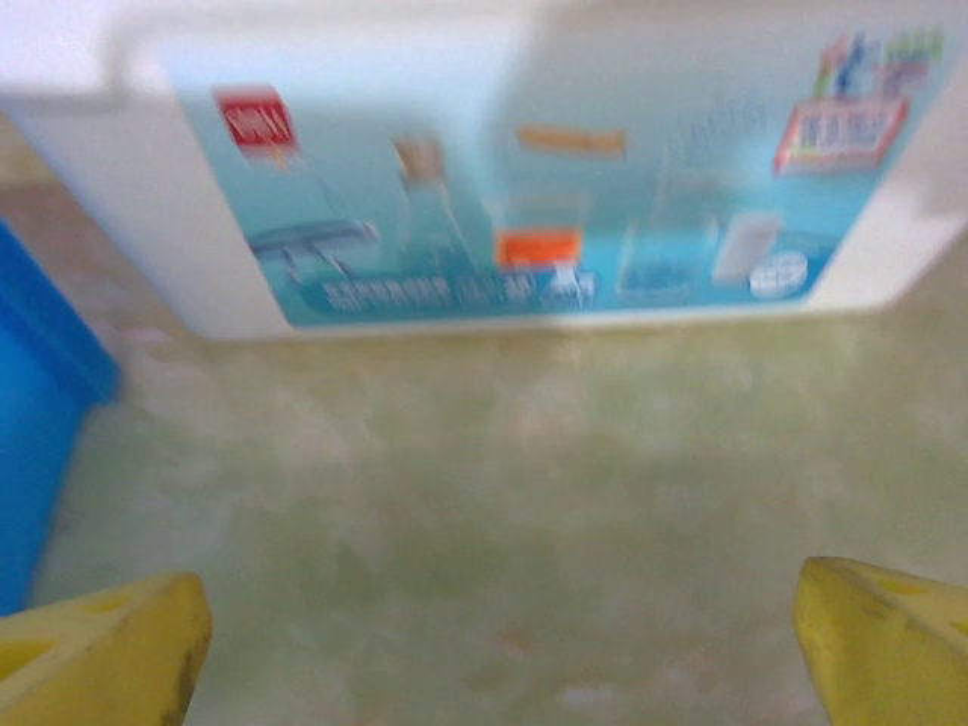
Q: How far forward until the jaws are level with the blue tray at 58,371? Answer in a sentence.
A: For the fingertips to be even with the blue tray at 58,371, the arm must advance 0.103 meters.
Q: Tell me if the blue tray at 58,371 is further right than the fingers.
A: no
